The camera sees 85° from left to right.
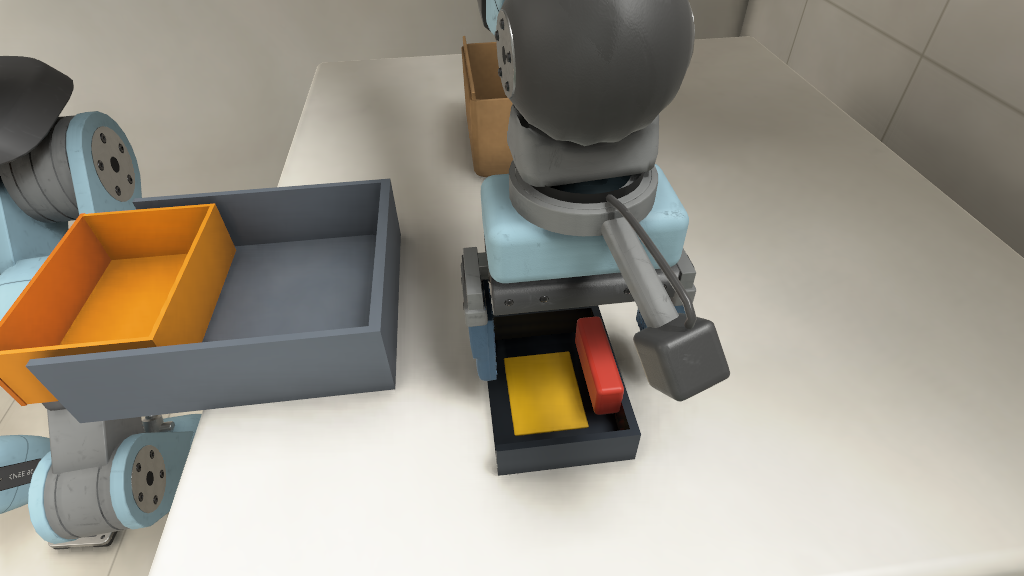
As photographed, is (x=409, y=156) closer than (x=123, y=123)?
Yes

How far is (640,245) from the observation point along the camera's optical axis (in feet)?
0.765

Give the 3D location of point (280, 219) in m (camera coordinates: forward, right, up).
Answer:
(0.455, -0.188, 0.056)

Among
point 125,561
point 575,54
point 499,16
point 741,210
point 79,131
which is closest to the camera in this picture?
point 575,54

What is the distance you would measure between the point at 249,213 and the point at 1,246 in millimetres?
545

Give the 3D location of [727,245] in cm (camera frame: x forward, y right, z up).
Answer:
(46.8, 18.0, 3.5)

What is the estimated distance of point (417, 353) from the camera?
0.388 m

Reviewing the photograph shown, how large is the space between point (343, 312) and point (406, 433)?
0.114m

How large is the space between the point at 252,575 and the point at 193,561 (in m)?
0.034

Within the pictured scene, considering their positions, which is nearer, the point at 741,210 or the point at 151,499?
the point at 741,210

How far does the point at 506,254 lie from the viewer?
258 millimetres

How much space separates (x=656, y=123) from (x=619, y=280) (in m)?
0.077

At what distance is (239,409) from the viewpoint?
0.356 meters

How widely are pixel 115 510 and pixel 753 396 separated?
807 mm

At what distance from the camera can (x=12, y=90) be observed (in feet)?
2.372

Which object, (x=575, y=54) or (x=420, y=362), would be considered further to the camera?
(x=420, y=362)

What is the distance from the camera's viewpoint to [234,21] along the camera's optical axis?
3.536 feet

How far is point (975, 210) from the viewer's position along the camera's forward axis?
2.297 ft

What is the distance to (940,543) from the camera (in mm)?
289

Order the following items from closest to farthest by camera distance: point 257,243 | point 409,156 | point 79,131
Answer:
point 257,243, point 409,156, point 79,131

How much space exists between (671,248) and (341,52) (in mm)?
1072

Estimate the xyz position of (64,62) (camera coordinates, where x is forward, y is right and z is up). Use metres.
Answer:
(1.090, -0.868, 0.438)

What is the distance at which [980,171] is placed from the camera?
0.688 meters
